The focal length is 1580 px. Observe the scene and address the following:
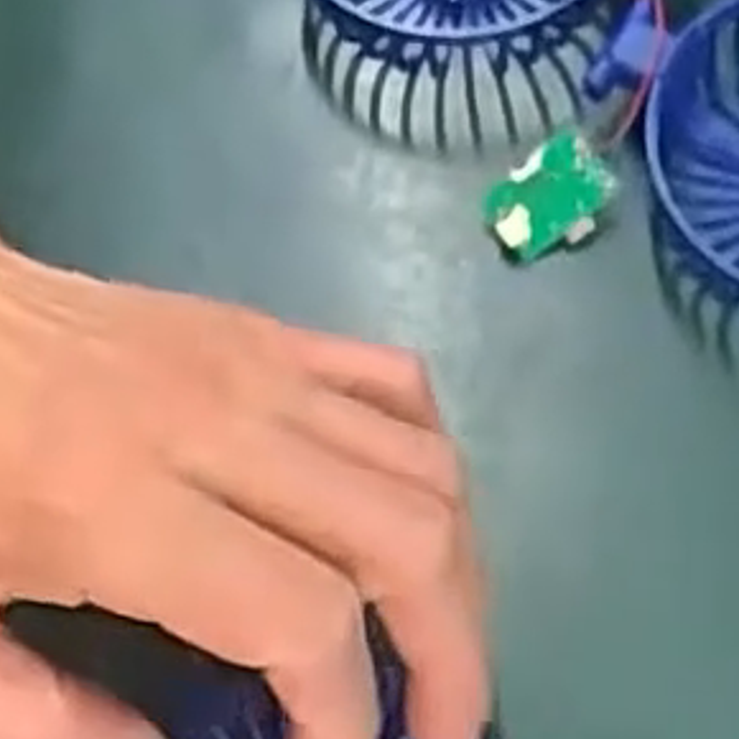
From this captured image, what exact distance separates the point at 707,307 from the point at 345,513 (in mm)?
142

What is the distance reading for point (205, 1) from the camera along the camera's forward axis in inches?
16.92

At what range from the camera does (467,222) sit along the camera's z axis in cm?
39.6

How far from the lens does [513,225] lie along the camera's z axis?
384 millimetres

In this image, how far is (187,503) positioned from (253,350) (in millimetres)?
46

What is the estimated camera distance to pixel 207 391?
28.4cm

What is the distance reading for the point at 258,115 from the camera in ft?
1.37

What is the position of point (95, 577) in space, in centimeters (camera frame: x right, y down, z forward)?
(-4.5, 3.4, 26.3)

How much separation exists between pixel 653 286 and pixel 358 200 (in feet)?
0.25

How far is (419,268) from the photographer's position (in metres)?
0.39

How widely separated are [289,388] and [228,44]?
0.520ft

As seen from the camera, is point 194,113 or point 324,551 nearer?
point 324,551

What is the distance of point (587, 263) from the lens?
1.285 ft

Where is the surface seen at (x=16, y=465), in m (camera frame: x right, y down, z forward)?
(-0.058, 0.016, 0.263)

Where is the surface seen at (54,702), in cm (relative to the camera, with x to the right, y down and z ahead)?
(-5.5, 5.7, 28.0)

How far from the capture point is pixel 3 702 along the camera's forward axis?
0.28 meters

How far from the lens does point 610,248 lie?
1.293 ft

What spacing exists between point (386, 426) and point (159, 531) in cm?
5.5

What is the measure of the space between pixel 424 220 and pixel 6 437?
15.7 cm
